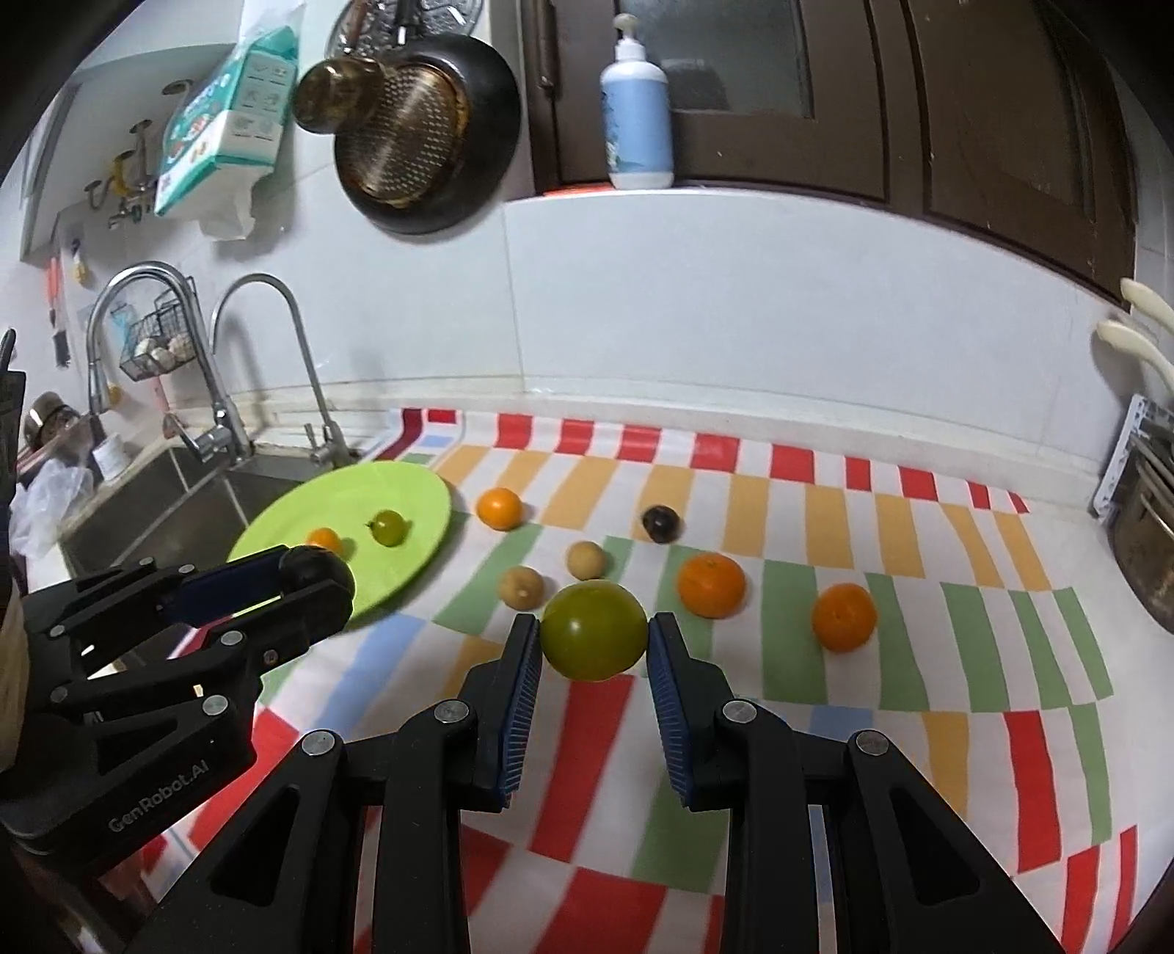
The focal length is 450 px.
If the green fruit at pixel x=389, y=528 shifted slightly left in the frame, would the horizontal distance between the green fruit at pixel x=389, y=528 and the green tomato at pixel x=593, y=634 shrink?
no
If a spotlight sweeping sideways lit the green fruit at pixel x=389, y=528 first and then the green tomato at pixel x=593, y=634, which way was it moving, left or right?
right
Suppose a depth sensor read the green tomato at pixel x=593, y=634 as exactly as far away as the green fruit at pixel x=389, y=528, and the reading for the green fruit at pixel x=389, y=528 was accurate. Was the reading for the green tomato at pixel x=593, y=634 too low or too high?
too high
